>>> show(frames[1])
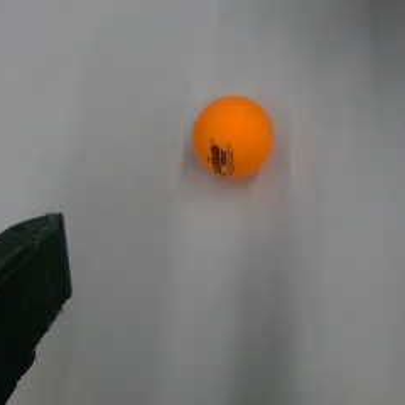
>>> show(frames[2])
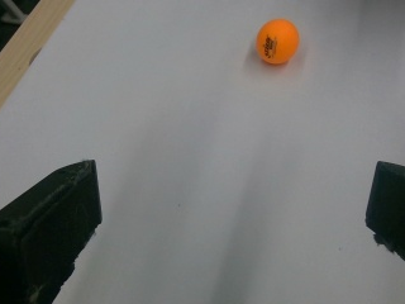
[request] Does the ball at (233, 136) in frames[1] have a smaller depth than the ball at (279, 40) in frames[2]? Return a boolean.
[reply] True
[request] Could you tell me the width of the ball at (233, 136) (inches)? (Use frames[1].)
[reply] Approx. 1.5 inches.
